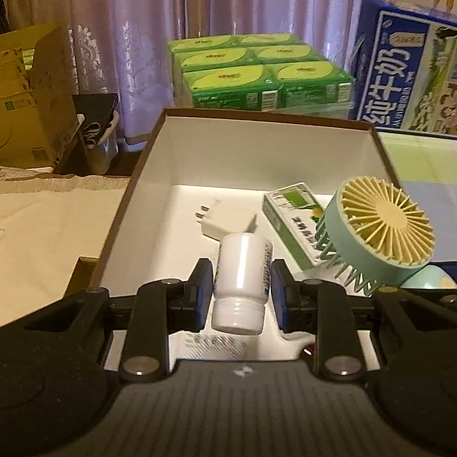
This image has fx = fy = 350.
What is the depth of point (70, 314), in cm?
8.2
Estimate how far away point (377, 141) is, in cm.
36.2
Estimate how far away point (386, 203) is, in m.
0.170
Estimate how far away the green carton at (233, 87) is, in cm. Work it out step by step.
Physical span ~ 13.5 cm
Edge pixels: (184, 89), (279, 87)
Span in pixels = sqrt((279 - 184)**2 + (89 - 87)**2) = 95 px
Depth = focal length * physical span / span in pixels = 350 * 13.5 / 95 = 49.7 cm
